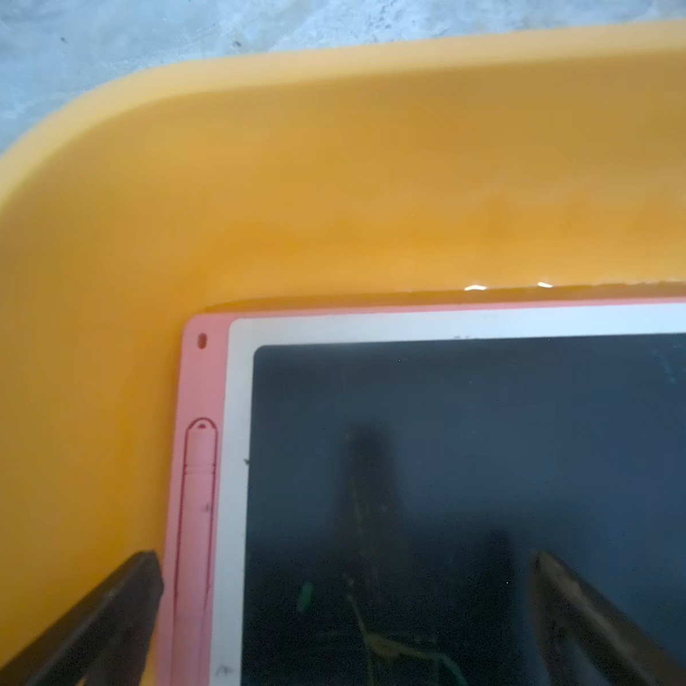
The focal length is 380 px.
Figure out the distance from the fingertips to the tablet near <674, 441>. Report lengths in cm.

9.8

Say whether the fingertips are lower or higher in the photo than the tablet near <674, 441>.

lower

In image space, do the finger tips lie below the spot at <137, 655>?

no

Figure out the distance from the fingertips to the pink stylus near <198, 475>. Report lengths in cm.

5.1

